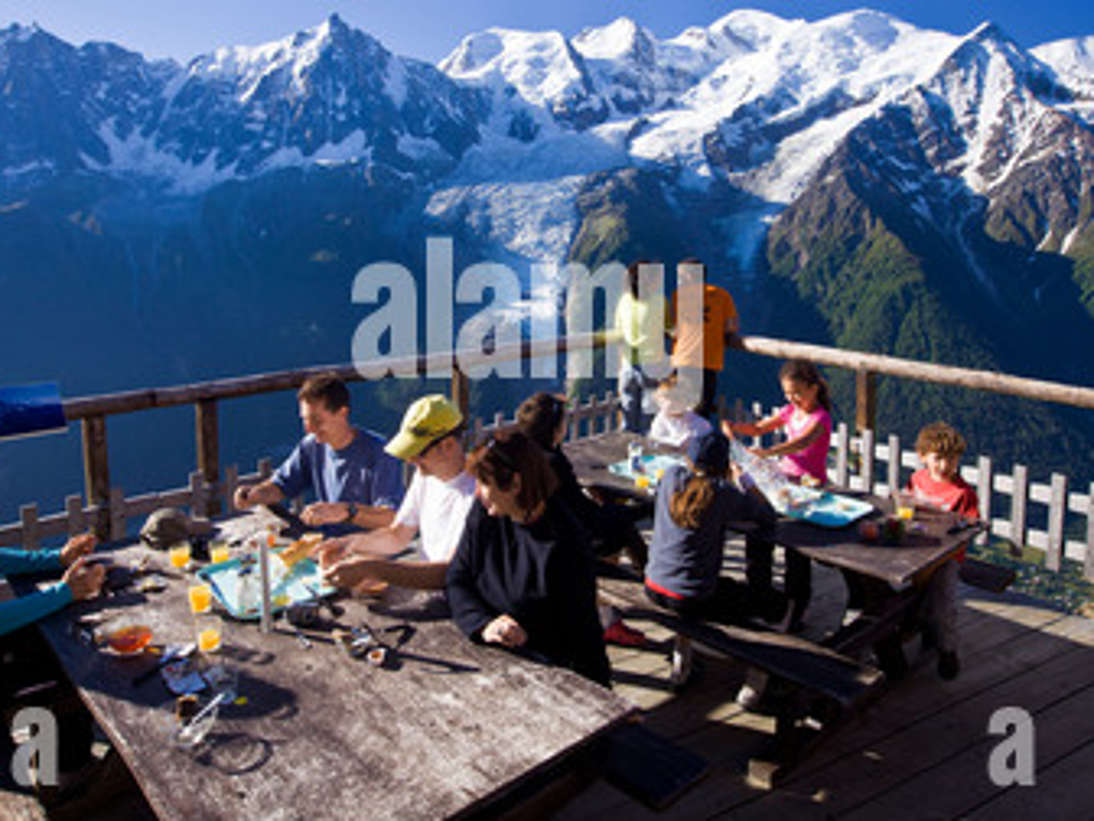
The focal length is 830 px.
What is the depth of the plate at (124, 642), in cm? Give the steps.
Opposite edges: (104, 645), (153, 636)
Actual span ≈ 17.0 cm
Span in pixels = √((153 − 104)² + (645 − 636)²) = 50 px
Depth = focal length × actual span ÷ span in pixels = 830 × 17.0 ÷ 50 = 282.2 cm
